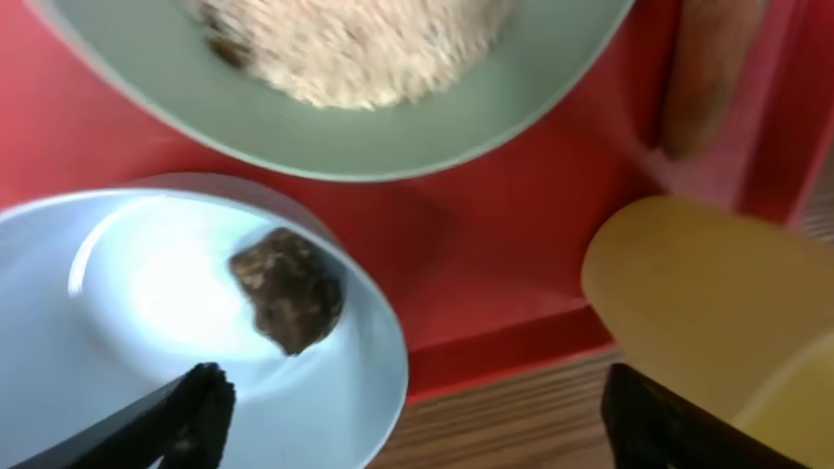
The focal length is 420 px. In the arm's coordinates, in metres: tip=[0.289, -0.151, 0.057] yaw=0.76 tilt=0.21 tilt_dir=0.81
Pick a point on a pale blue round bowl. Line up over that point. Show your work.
Pale blue round bowl: pixel (143, 280)
Where the gripper would land: (376, 250)
Gap right in the picture ≈ -0.078 m
Gap up in the picture ≈ -0.003 m
Picture right, in the arm's axes = (cos(yaw), sin(yaw)) = (cos(0.76), sin(0.76)) = (0.725, 0.689)
Picture up, in the arm's axes = (-sin(yaw), cos(yaw)) = (-0.689, 0.725)
Move = gap right × picture right + gap up × picture up = -0.078 × (0.725, 0.689) + (-0.003) × (-0.689, 0.725) = (-0.054, -0.056) m
New position = tip + move = (0.289, -0.151) + (-0.054, -0.056) = (0.235, -0.207) m
Distance to move = √((-0.054)² + (-0.056)²) = 0.078 m
Lined up before moving (within 0.02 m)? 0.078 ≥ 0.02, so no
